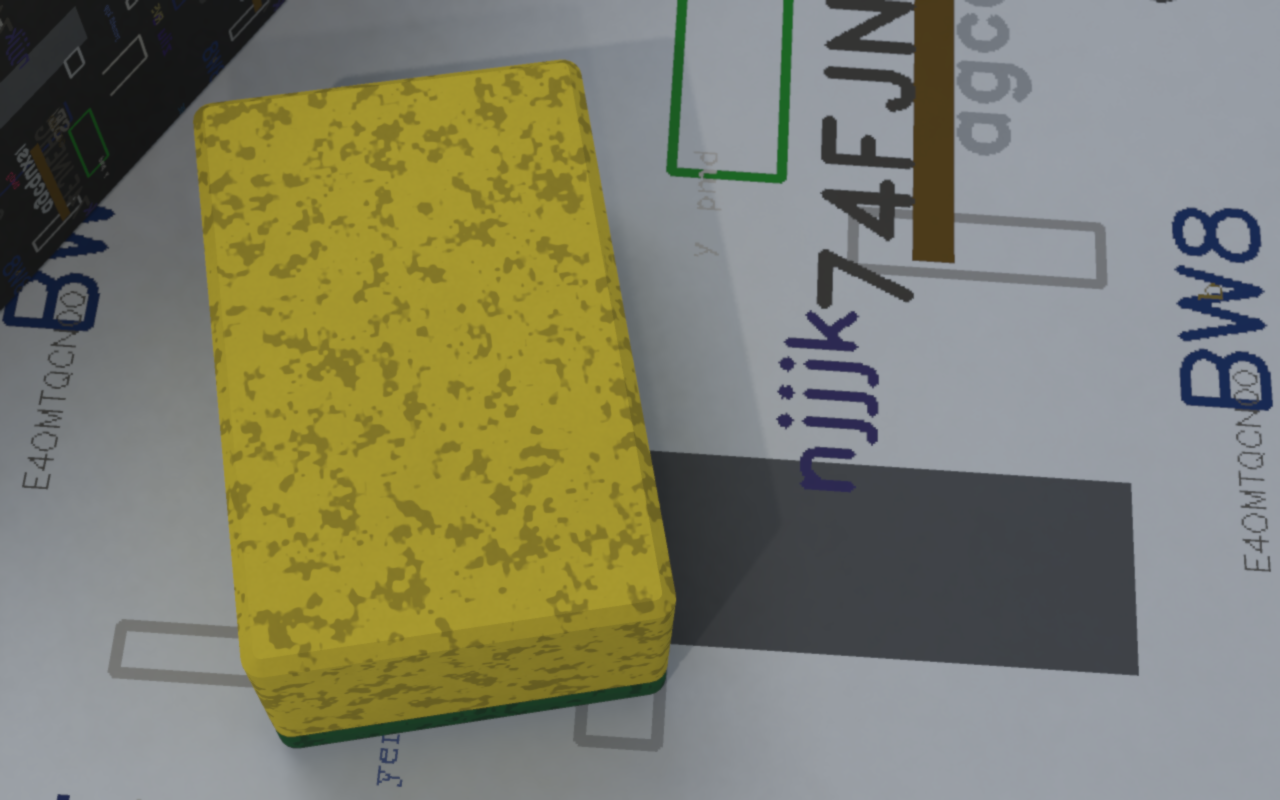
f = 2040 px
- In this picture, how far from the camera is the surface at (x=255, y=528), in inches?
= 11.2
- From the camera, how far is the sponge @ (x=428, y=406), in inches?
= 11.5
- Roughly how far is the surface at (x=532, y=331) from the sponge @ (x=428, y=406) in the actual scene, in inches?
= 0.8
